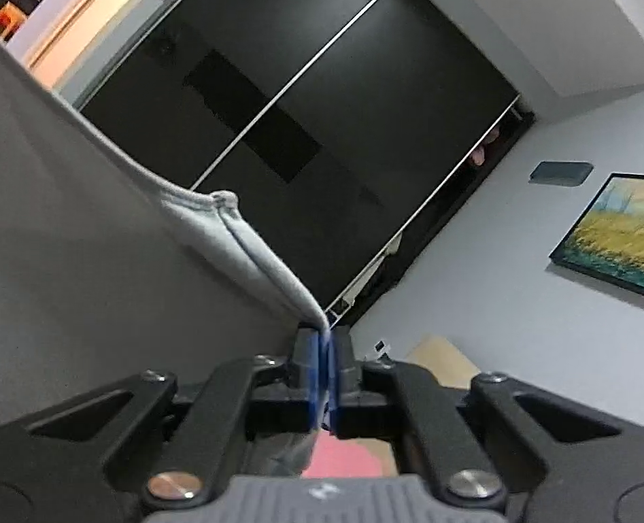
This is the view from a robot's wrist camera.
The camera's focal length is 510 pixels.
[INFO] point-to-point distance the point at x=292, y=185–the point at x=534, y=217 (feet): 3.6
[INFO] further back: the point at x=149, y=424 or the point at x=355, y=92: point at x=355, y=92
[INFO] distance the point at x=509, y=43 to the point at x=530, y=94 (feet): 0.9
[INFO] which farther the point at x=534, y=217 vs the point at x=530, y=94: point at x=530, y=94
